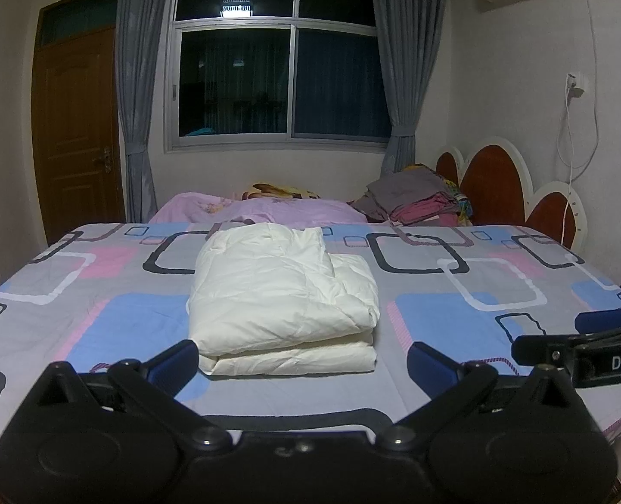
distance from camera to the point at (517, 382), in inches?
3.1 inches.
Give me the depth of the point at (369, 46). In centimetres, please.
200.1 centimetres.
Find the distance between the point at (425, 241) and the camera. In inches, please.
36.9 inches.
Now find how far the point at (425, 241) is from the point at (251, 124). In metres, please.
1.681 metres.
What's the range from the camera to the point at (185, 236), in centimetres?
85.3 centimetres.
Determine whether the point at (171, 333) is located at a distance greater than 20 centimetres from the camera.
Yes.
